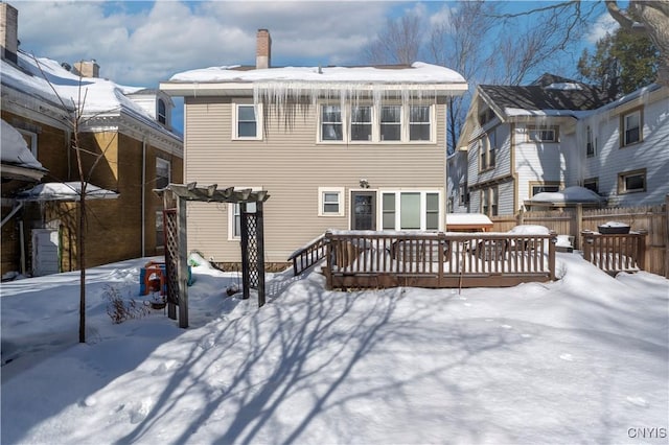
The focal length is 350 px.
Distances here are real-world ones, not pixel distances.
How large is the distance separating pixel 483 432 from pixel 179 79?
12.2m

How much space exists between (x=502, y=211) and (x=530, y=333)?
15.0 meters

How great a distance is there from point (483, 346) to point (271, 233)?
8.06 m

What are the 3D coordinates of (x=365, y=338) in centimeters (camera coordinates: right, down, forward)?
(46, 172, 513)

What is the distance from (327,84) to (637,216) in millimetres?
9494

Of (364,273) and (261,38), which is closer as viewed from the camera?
(364,273)

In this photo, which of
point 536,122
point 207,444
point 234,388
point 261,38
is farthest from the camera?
point 536,122

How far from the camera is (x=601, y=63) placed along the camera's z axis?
22500 millimetres

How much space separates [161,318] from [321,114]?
26.5 feet

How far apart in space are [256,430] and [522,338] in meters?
3.90

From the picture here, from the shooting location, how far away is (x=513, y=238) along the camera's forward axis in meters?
7.82

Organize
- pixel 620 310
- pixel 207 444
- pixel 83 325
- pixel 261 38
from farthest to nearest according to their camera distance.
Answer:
1. pixel 261 38
2. pixel 620 310
3. pixel 83 325
4. pixel 207 444

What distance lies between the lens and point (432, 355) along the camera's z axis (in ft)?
14.5

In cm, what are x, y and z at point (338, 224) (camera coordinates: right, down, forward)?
(12, 5, 1145)

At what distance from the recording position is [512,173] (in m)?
17.4

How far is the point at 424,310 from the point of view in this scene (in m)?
6.49

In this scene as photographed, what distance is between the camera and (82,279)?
4.71 metres

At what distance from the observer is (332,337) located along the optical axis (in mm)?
5199

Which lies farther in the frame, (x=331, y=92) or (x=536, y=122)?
(x=536, y=122)

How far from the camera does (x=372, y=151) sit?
1154 centimetres

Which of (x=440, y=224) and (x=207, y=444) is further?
(x=440, y=224)

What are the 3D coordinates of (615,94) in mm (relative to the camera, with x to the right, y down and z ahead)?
(16135, -7361, 19938)

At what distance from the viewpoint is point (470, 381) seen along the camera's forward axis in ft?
12.4
